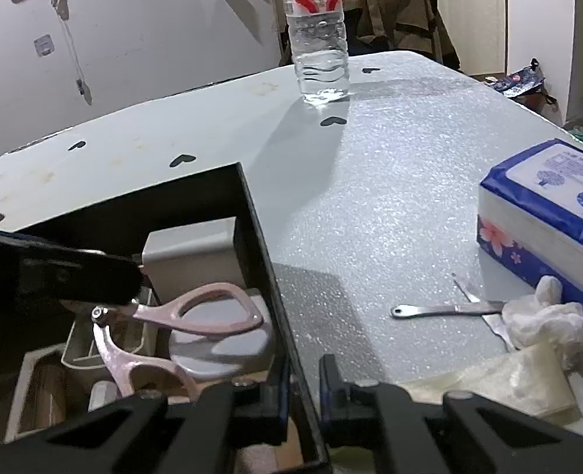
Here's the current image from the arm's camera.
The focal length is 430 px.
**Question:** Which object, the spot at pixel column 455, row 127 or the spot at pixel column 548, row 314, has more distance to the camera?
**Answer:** the spot at pixel column 455, row 127

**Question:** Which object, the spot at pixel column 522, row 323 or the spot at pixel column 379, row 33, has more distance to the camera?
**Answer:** the spot at pixel column 379, row 33

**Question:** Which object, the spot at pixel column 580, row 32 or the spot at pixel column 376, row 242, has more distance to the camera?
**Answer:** the spot at pixel column 580, row 32

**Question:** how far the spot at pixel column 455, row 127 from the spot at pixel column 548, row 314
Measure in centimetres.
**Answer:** roughly 26.5 centimetres

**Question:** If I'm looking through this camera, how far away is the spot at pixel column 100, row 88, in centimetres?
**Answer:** roughly 109.7 centimetres

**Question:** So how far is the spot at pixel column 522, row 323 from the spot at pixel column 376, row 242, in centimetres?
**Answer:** roughly 11.0 centimetres

